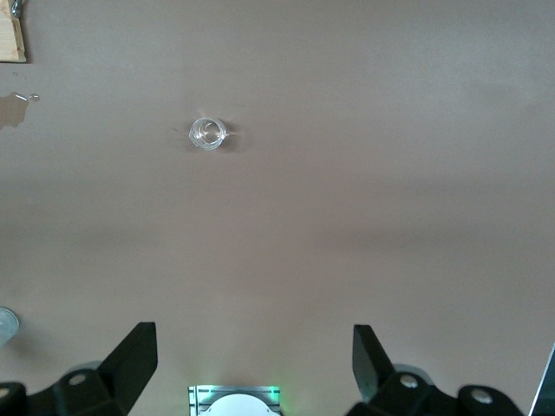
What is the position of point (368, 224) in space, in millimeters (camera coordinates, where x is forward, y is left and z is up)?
(614, -163, -26)

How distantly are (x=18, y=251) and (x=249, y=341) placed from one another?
468 mm

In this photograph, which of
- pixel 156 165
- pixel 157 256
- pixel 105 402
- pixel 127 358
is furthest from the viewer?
pixel 157 256

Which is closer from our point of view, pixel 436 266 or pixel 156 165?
pixel 156 165

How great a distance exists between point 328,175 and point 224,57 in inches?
10.07

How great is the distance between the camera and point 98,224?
60.2 cm

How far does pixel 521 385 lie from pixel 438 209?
47.8 centimetres

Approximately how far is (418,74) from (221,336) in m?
0.603

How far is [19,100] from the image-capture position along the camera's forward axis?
536mm

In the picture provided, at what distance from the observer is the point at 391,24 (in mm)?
517

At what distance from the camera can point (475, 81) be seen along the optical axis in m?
0.545

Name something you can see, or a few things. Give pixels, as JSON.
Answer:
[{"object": "glass", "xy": [208, 134]}]

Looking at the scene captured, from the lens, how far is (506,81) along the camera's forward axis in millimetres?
546

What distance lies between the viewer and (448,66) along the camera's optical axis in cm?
53.7

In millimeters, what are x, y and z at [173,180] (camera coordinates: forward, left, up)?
(581, 185, 50)

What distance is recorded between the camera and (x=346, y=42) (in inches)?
20.58

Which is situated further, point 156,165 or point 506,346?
point 506,346

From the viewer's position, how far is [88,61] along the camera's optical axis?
0.522 metres
